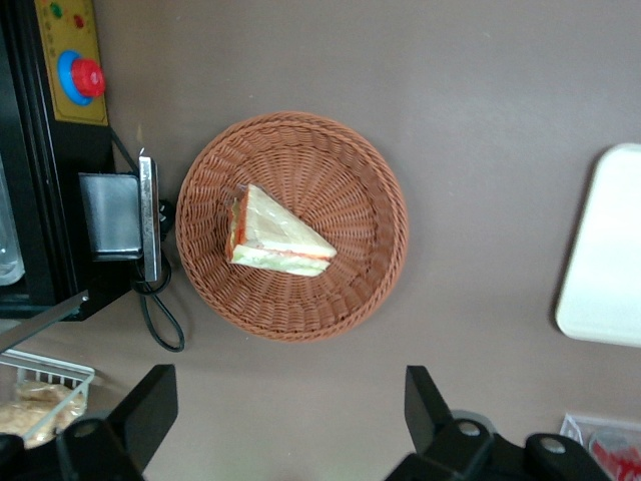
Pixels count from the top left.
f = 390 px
Give your best guess for how wide the round reddish-brown wicker basket @ (351,180) is. Tell me briefly. Somewhere near 289 millimeters.
Find the distance between the round reddish-brown wicker basket @ (351,180) and the red button @ (88,76). Tell me briefly. Estimated: 333 millimeters.
